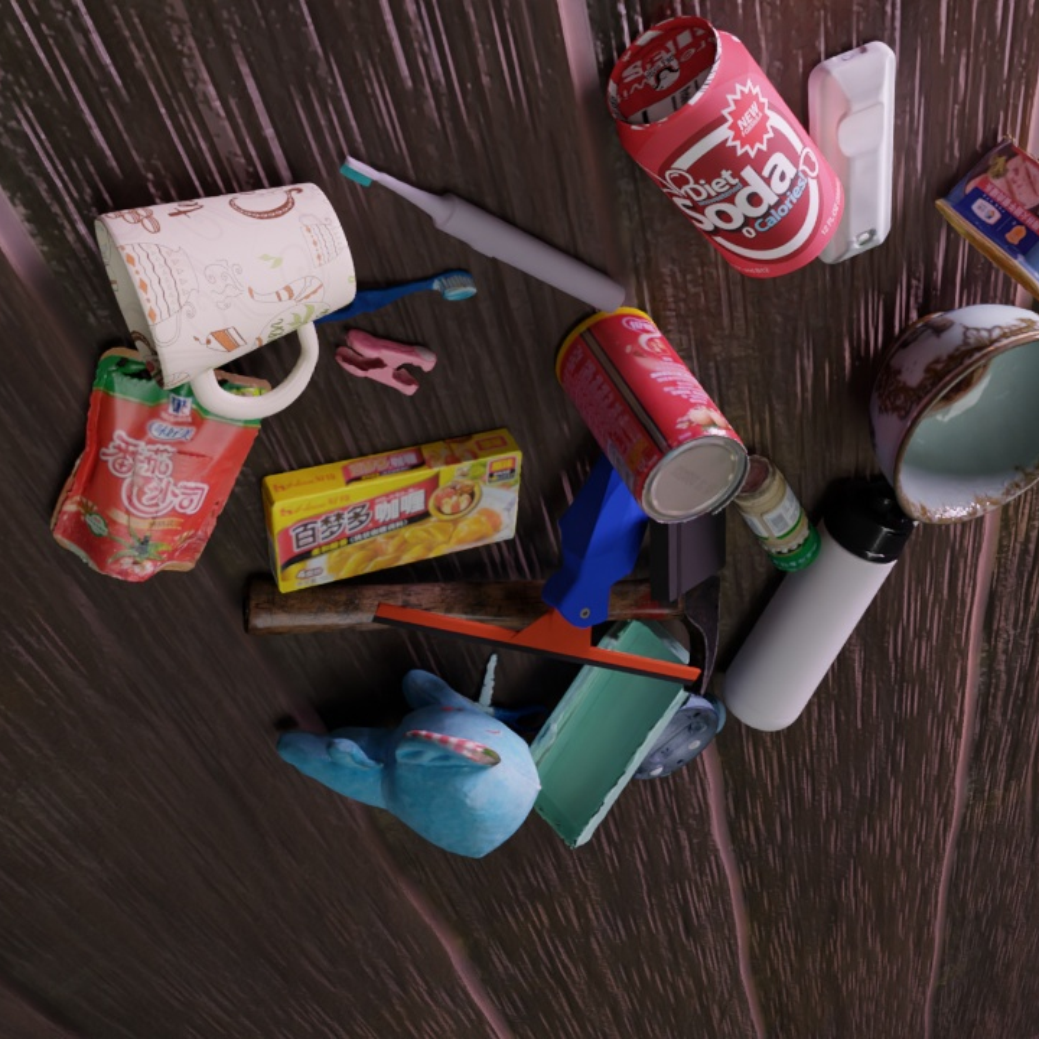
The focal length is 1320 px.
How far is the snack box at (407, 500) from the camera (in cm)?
79.5
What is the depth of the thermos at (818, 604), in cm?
104.2
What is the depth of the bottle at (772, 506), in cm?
94.6
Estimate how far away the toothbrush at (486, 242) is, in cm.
69.1
